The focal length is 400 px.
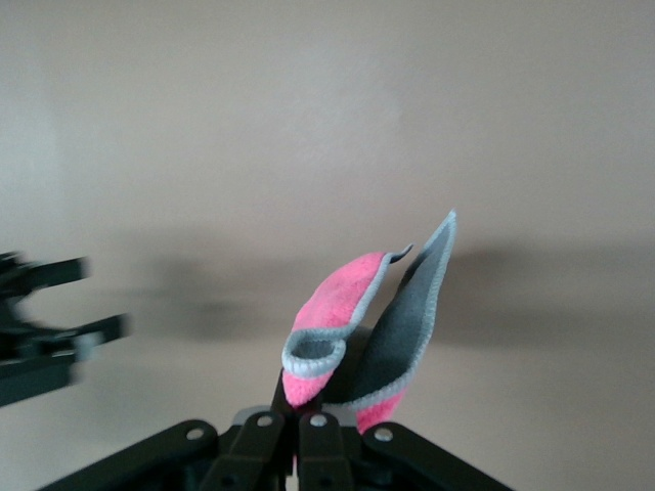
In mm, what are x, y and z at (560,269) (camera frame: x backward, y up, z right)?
(-405, -23, 237)

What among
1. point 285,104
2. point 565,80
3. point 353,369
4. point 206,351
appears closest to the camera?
point 353,369

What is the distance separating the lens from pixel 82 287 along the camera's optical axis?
551mm

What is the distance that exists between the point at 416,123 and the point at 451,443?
14.62 inches

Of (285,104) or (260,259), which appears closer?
(285,104)

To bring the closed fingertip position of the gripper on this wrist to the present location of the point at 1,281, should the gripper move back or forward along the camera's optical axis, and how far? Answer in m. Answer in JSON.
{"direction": "forward", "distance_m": 0.162}

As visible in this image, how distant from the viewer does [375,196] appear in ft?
1.43

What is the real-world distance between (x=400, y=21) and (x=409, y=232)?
0.21 meters

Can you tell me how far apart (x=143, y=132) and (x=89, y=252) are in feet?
0.61

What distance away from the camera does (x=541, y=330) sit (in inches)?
16.58

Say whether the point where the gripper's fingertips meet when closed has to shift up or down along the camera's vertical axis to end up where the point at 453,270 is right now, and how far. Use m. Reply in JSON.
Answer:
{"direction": "up", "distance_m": 0.034}

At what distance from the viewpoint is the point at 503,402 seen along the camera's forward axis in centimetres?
44.5

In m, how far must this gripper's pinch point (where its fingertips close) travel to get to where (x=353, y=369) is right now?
0.02

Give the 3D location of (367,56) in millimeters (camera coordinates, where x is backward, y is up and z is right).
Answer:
(-409, 198, 39)

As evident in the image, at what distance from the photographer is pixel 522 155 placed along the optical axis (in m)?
0.39

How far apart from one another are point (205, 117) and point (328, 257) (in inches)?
8.61

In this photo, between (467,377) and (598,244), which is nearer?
(598,244)

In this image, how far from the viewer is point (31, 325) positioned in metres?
0.31

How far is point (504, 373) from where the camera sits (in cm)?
43.9

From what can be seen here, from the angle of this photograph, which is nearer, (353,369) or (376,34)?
(353,369)

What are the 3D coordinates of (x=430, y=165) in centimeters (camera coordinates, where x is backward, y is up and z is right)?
(-41.6, 8.6, 10.5)

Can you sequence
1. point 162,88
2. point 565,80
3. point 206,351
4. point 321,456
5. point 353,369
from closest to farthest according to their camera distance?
point 321,456 < point 353,369 < point 565,80 < point 162,88 < point 206,351

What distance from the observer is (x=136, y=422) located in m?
0.57

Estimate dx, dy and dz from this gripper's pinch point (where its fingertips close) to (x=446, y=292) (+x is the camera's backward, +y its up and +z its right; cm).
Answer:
(-27.3, 1.0, 13.9)

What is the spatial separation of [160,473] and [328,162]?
1.236 ft

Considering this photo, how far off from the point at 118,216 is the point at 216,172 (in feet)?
0.51

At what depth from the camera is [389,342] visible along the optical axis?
16.2cm
